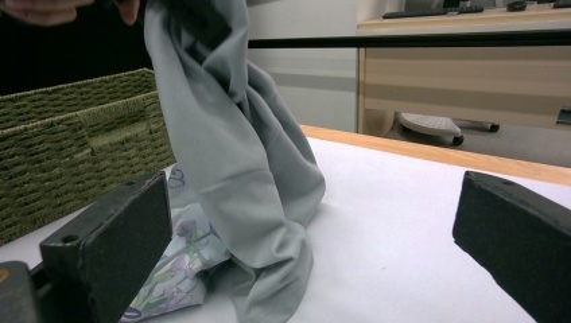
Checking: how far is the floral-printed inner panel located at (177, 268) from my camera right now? About 23.5 cm.
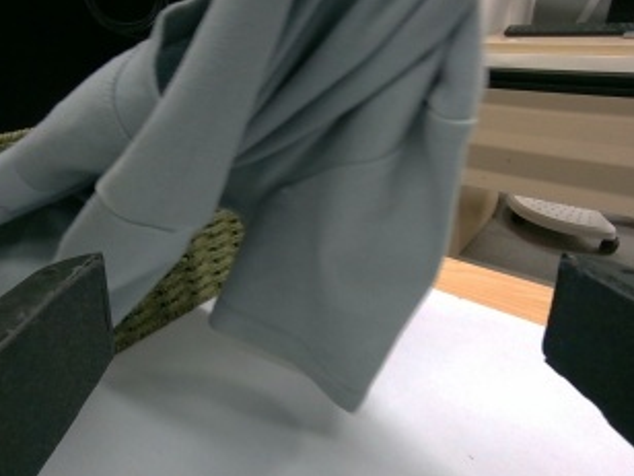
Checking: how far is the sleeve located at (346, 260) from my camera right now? About 20.2 cm.
